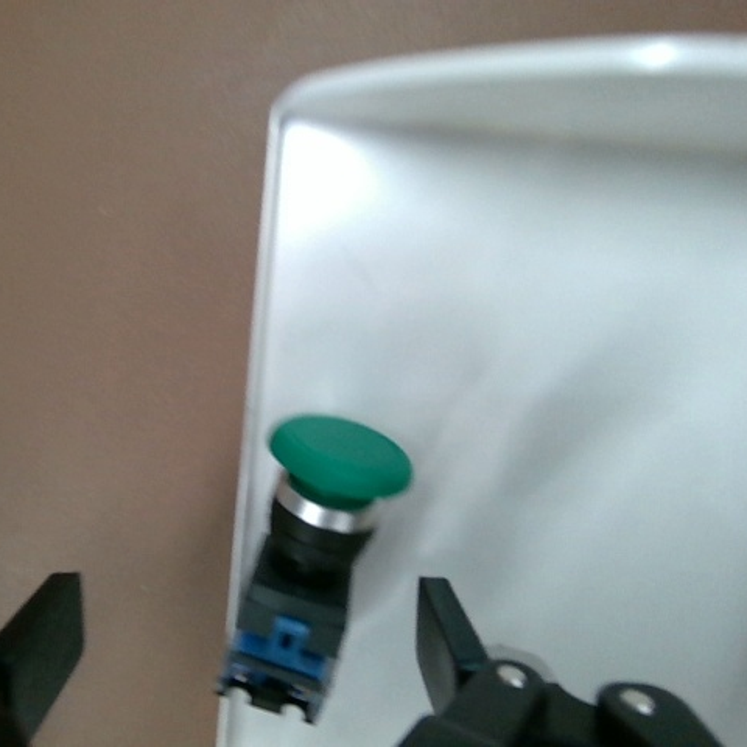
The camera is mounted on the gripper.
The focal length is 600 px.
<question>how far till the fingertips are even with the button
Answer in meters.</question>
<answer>Approximately 0.009 metres.</answer>
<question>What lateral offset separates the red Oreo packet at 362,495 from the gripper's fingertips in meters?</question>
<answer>The camera can't see the red Oreo packet from here.</answer>
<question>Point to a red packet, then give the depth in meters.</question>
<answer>No red packet in view, so I can't say.</answer>
